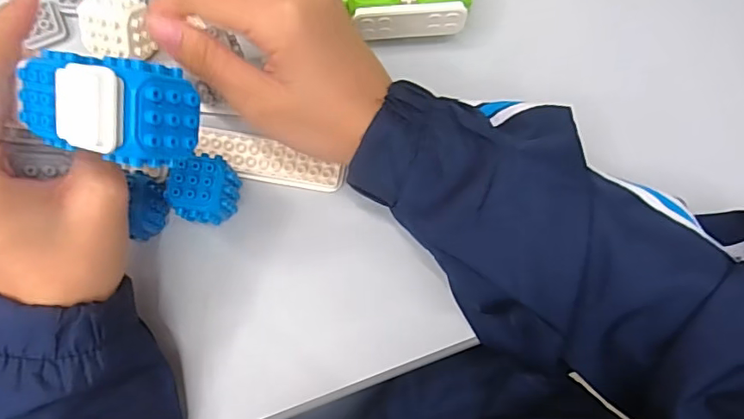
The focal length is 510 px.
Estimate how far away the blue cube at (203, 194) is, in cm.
29.9
